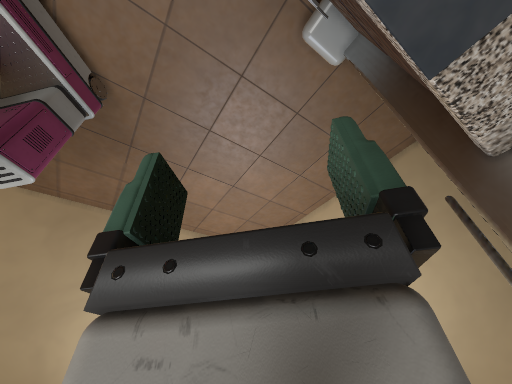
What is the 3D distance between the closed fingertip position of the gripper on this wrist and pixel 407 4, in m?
0.30

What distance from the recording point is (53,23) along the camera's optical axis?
0.94 meters

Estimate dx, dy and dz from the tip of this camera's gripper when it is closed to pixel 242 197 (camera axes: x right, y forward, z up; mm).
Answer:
(-125, 1911, -71)

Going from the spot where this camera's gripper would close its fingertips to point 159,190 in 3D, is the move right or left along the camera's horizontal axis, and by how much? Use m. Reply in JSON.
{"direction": "left", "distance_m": 0.048}

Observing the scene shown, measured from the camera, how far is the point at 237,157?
1654 mm

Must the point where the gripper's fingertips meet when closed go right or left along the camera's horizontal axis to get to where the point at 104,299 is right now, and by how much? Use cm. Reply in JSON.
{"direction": "left", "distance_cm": 4.1}

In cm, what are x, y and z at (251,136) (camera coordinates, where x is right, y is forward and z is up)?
(-3.2, 151.1, 39.2)

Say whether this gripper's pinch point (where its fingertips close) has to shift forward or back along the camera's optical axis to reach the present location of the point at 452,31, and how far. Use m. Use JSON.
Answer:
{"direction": "forward", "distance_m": 0.143}

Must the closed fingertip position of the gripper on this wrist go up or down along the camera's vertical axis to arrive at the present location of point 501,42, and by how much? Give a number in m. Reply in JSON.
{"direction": "up", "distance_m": 0.184}

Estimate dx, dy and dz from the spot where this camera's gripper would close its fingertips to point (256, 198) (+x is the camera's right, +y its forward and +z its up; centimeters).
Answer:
(0.9, 193.3, -8.2)

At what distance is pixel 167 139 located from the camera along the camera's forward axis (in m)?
1.50

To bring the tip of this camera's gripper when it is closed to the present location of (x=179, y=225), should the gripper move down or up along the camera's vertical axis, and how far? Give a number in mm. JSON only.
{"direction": "down", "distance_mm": 39}

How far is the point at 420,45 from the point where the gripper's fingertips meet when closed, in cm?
32.2

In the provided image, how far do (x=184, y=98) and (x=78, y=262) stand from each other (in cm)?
159.7

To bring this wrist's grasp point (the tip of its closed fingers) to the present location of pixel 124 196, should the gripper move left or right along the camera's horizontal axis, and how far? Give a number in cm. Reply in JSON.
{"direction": "left", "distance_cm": 5.8}

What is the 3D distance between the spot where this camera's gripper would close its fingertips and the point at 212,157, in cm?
156.8

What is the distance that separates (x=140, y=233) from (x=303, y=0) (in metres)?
1.26

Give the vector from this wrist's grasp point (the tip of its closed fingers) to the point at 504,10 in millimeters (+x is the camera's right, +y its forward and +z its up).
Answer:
(305, 129, 201)

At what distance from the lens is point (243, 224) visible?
7.945 ft

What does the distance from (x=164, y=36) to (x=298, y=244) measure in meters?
1.33
